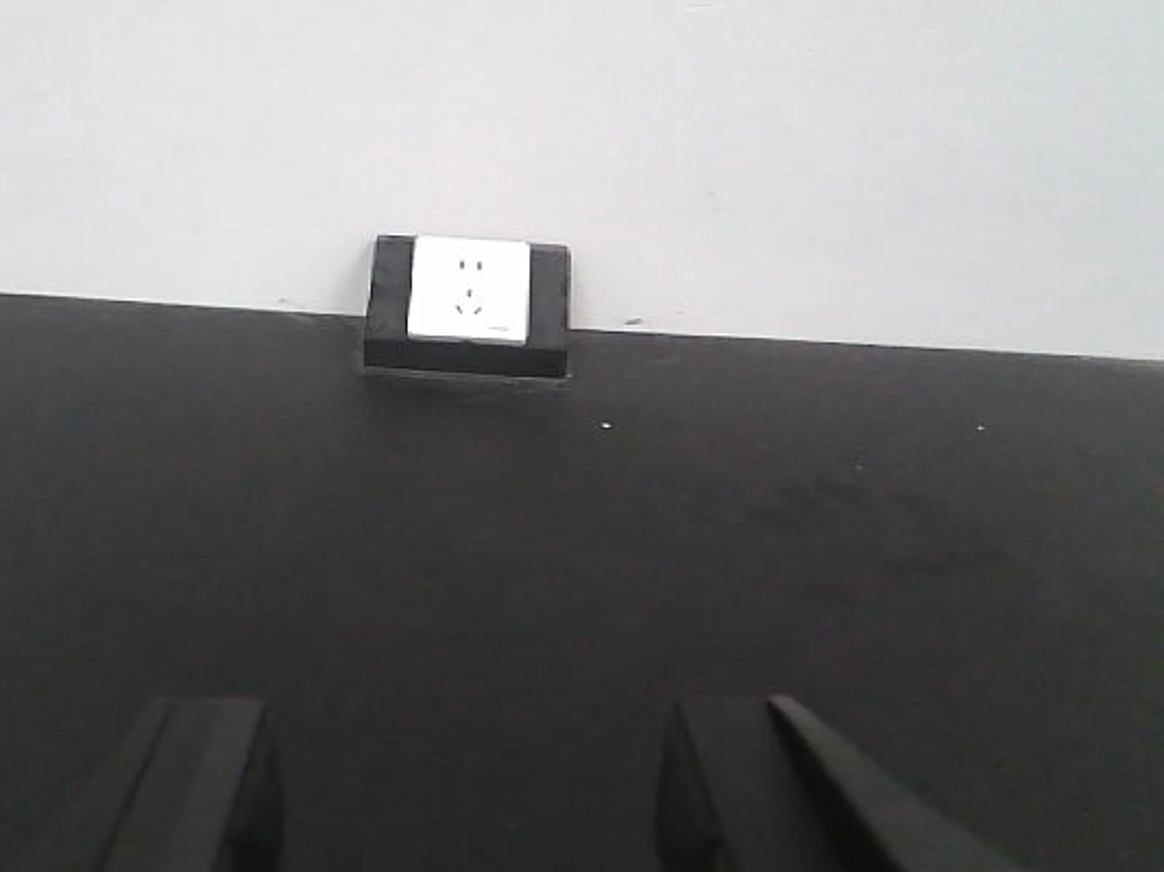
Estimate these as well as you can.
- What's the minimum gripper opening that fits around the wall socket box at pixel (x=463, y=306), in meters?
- I'd put it at 0.143 meters.
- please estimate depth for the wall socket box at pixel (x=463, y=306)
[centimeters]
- I'd say 77.5 centimeters.
